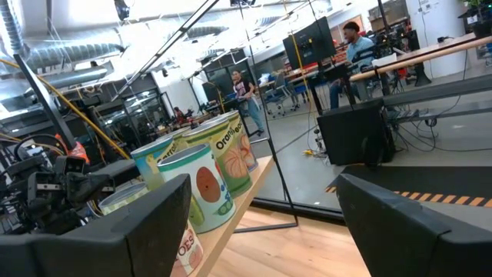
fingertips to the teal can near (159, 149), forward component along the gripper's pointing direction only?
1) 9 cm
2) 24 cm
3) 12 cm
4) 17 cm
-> 2
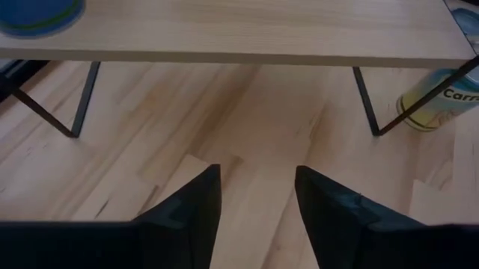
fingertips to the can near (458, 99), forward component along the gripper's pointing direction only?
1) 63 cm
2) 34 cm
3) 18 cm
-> 3
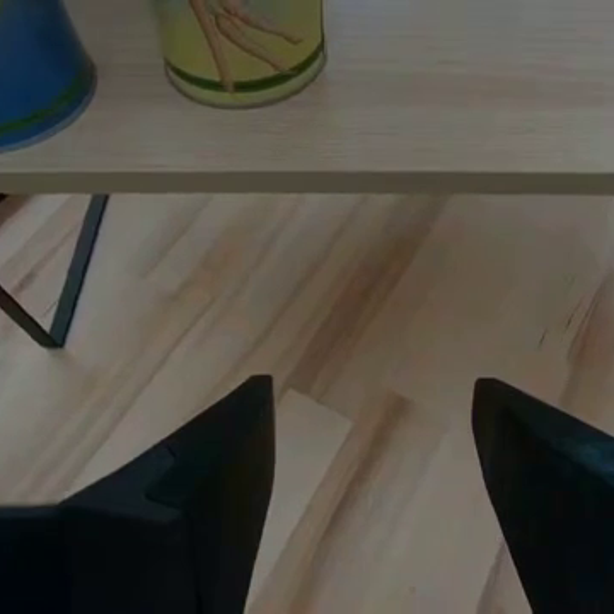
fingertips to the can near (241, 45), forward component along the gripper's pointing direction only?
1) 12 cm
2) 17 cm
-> 1
